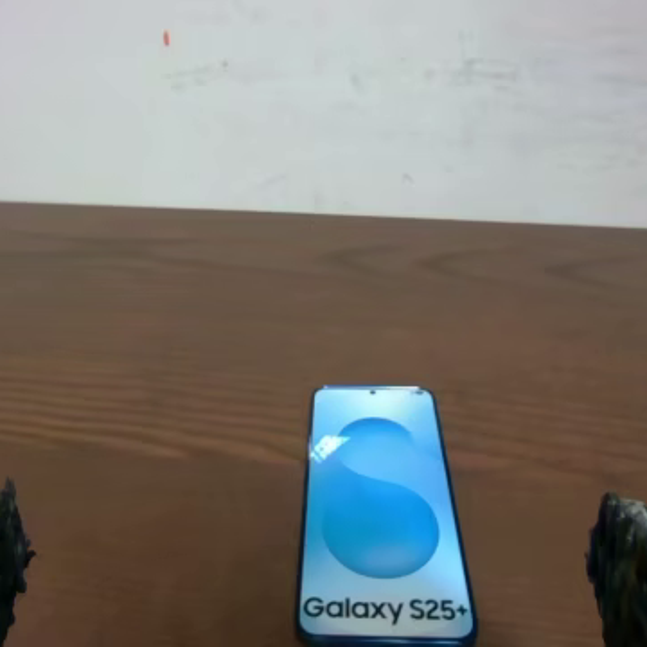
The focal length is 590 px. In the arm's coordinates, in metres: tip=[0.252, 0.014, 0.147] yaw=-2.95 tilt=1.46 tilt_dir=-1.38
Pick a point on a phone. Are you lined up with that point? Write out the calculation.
Phone: at (383, 581)
Going straight down, the gripper lands: below the image
Gap right in the image ~ 0.029 m
Gap up in the image ~ 0.091 m
Image right, in the arm's axes = (cos(yaw), sin(yaw)) = (cos(-2.95), sin(-2.95)) = (-0.982, -0.190)
Image up, in the arm's axes = (-sin(yaw), cos(yaw)) = (0.190, -0.982)
Move = gap right * image right + gap up * image up = 0.029 * (-0.982, -0.190) + 0.091 * (0.190, -0.982) = (-0.011, -0.095) m
Target = tip + move = (0.252, 0.014) + (-0.011, -0.095) = (0.241, -0.081) m
Distance to move = sqrt((-0.011)**2 + (-0.095)**2) = 0.096 m
Lined up (within 0.02 m)? 0.096 >= 0.02, so no
